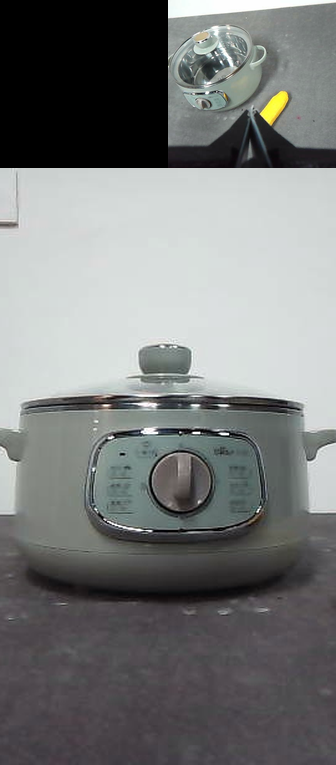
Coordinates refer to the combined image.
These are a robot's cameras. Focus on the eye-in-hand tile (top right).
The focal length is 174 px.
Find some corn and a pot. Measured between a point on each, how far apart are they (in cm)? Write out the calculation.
Corn: at (274, 107), depth ≈ 44.3 cm
Pot: at (242, 86), depth ≈ 45.0 cm
Difference across the image ≈ 9.9 cm
Depth difference = 45.0 − 44.3 = 0.7 cm
Straight-line distance = √(difference across the image² + depth difference²) = √(9.9² + 0.7²) = 9.9 cm
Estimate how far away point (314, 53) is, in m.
0.57
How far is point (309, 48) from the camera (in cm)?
59.3
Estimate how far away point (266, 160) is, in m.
0.07
